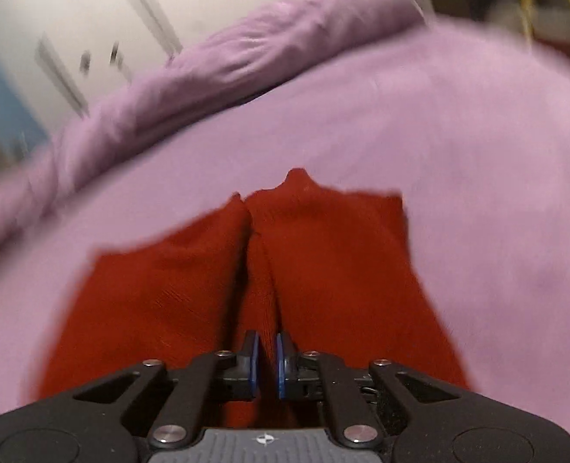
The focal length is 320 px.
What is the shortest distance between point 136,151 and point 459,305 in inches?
29.48

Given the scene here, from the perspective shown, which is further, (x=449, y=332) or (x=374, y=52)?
(x=374, y=52)

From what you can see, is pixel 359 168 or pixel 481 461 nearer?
pixel 481 461

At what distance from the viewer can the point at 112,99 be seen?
67.2 centimetres

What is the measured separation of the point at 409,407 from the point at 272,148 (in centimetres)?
35.0

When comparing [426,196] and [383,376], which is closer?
[383,376]

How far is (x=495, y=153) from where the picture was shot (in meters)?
0.21

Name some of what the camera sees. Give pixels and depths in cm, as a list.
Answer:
- red garment [261, 281]: 16.9 cm

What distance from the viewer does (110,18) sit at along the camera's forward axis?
1448mm

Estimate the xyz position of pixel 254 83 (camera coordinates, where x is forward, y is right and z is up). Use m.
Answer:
(0.600, -0.056, 0.298)

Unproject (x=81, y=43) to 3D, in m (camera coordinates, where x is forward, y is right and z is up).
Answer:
(1.506, -1.262, 1.259)

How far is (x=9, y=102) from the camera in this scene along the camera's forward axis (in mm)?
1561

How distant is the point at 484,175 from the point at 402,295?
0.13 metres

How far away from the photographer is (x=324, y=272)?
0.529 feet

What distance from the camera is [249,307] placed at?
0.16 m

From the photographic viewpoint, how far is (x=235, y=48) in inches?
23.69

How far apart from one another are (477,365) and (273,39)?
0.67 m

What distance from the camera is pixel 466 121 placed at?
9.84 inches
